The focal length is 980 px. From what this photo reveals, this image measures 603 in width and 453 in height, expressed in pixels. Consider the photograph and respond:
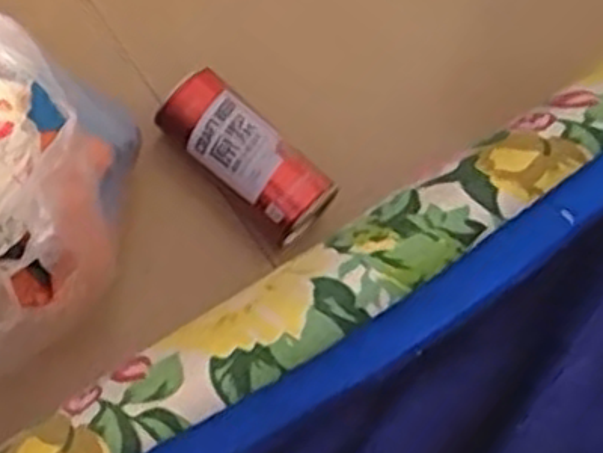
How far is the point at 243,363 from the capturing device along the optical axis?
48.7 cm

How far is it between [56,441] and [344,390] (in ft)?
0.47

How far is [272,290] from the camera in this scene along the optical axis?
51.9 centimetres

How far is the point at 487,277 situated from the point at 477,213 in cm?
4.1

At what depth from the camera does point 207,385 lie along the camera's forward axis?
481 mm

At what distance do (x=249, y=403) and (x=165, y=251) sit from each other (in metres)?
0.61

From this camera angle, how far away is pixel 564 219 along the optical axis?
1.656 feet

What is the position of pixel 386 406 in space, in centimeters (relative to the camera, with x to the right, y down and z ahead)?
(3.8, 8.2, 45.8)

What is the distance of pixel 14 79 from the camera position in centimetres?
76.7

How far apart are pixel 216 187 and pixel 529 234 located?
608mm

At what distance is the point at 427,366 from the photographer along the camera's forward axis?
18.40 inches

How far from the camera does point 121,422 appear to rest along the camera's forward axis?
0.47 metres

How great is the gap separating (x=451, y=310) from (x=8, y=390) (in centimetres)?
74.7

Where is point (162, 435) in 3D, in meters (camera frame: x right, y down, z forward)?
(-0.068, 0.100, 0.469)

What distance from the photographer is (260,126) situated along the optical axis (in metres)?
1.00

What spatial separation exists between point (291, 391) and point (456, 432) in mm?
77

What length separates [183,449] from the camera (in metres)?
0.46

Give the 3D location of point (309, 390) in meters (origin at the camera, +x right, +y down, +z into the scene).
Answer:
(0.003, 0.077, 0.470)
